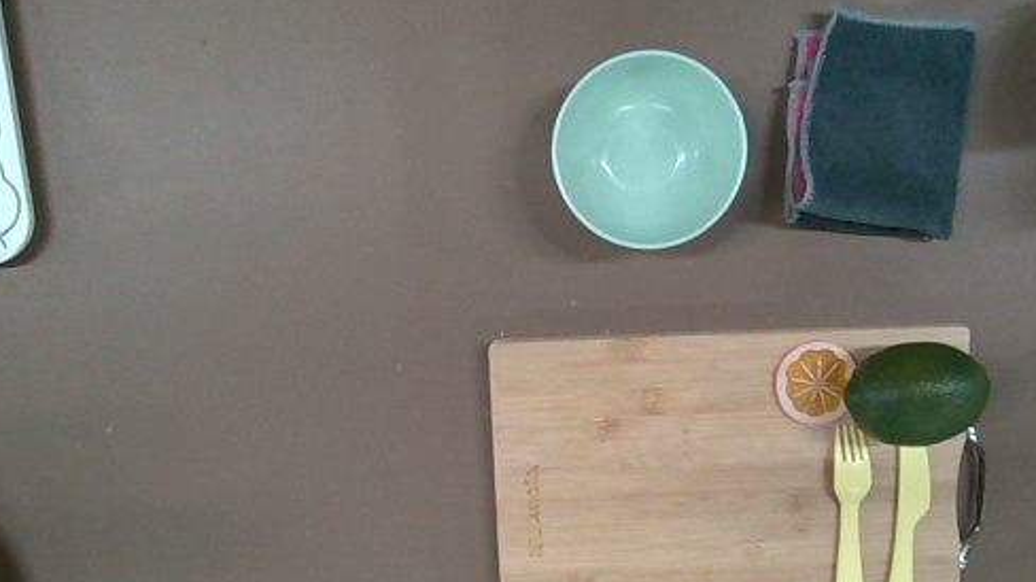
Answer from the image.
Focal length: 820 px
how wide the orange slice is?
4.8 centimetres
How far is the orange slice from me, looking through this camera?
55.9 centimetres
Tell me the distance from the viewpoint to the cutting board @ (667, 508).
58.1 centimetres
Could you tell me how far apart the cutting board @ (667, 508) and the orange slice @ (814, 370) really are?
14.0 centimetres
